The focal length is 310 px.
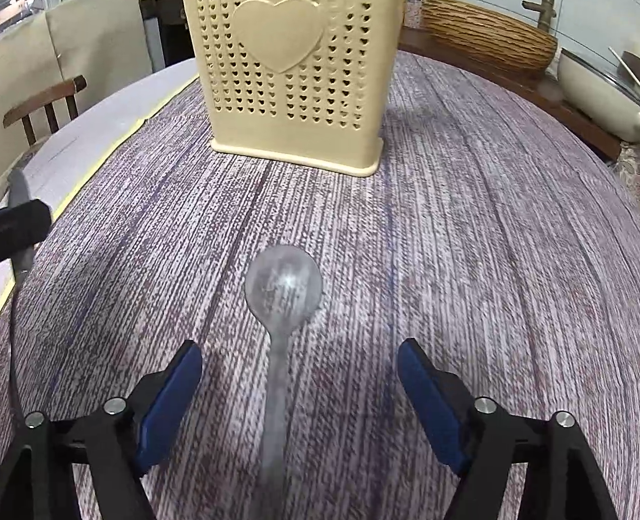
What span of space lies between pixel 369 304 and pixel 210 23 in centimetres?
19.1

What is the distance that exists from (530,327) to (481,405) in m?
0.100

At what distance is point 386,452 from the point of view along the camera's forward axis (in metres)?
0.104

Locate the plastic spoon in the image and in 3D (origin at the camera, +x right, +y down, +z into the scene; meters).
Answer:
(283, 289), at (-0.016, 0.013, 0.134)

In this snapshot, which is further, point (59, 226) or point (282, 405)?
point (59, 226)

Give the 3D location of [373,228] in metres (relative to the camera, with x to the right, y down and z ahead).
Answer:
(0.031, -0.019, 0.179)

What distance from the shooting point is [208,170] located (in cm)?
21.1

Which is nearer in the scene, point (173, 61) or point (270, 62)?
point (270, 62)

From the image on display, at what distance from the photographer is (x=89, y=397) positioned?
10.5 centimetres

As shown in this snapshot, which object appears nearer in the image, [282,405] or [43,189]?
[282,405]

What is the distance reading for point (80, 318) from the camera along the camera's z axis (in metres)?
0.130

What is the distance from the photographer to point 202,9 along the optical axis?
136mm

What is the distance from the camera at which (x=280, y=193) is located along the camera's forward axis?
0.195m

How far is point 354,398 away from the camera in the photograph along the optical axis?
4.65 inches

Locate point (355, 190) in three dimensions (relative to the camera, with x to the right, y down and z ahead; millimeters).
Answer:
(24, -46, 201)

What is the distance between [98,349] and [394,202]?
19.2cm

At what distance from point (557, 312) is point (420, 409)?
12.6 cm

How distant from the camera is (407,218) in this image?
7.33 inches
